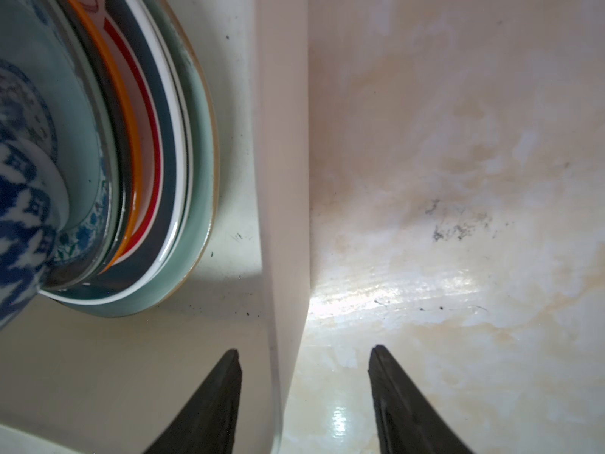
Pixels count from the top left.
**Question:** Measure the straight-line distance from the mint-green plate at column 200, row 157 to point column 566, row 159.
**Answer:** 6.2 inches

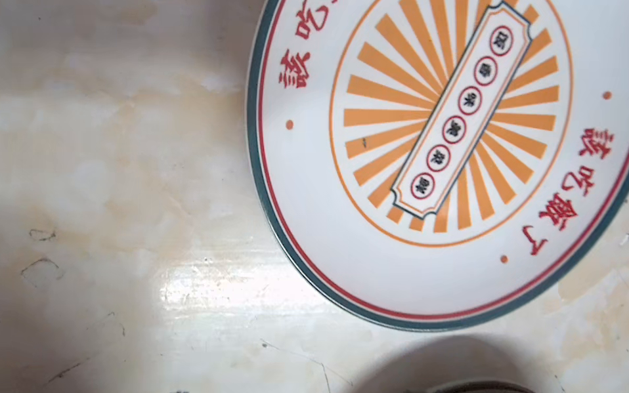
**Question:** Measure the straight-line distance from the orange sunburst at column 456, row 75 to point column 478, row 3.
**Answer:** 1.1 inches

